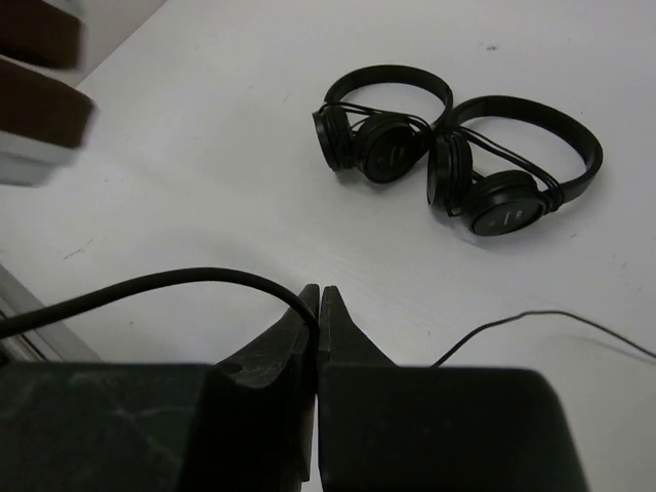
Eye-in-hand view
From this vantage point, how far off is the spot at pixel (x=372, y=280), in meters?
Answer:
0.389 m
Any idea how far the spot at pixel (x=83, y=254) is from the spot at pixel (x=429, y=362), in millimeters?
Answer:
421 mm
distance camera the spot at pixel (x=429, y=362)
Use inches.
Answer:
13.5 in
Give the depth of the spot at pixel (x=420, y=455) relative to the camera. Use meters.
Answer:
0.029 m
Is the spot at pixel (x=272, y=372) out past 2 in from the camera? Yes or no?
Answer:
yes
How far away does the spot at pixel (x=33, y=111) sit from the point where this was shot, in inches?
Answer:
6.2 in
